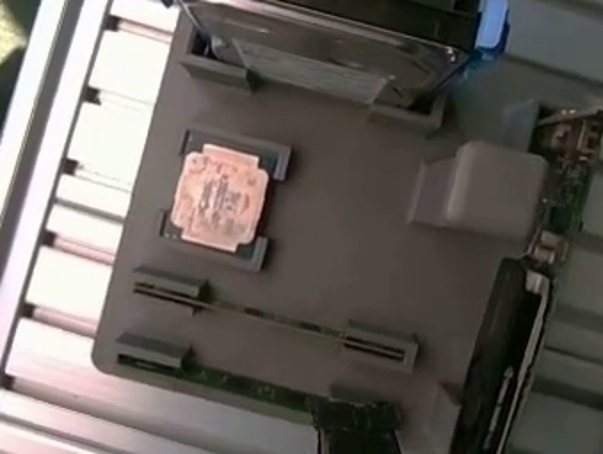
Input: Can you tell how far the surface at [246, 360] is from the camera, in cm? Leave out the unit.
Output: 36.7
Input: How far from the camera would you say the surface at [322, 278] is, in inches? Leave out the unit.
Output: 14.3
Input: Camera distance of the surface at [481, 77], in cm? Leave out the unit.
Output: 36.2
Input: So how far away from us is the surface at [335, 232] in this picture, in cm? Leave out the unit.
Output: 36.3
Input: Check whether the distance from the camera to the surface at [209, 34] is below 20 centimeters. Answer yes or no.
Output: No
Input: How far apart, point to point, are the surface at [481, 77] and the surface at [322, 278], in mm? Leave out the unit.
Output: 134
